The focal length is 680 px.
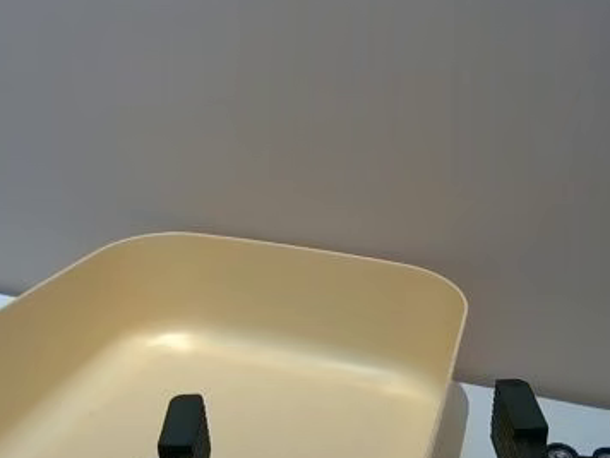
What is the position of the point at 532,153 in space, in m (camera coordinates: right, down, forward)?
(0.128, -0.042, 0.377)

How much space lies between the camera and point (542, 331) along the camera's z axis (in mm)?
417

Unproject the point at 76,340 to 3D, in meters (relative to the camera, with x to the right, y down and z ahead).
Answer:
(-0.147, 0.072, 0.436)

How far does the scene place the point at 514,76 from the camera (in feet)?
1.199

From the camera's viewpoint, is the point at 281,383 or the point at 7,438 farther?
the point at 281,383

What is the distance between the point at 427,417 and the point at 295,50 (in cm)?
23.7

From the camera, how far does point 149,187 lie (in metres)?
0.484

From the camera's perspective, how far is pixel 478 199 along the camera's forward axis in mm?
399

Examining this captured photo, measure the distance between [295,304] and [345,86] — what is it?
0.487 ft

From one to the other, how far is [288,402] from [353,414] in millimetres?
43

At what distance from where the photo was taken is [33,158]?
511 millimetres

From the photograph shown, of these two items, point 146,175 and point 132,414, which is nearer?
point 132,414

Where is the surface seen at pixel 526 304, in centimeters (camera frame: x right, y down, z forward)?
(13.8, 4.7, 41.3)

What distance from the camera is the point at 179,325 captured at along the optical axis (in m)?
0.487

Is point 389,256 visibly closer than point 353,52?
No

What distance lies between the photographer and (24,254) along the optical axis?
554 millimetres

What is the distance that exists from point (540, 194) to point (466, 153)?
0.048m

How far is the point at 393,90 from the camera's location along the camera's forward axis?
393 millimetres

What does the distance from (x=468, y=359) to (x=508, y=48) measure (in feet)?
0.660

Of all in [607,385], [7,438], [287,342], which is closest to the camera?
[7,438]

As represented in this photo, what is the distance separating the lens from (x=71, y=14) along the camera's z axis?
0.451 metres

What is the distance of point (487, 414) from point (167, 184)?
0.264m

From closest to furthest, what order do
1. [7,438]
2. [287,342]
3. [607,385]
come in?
[7,438]
[607,385]
[287,342]
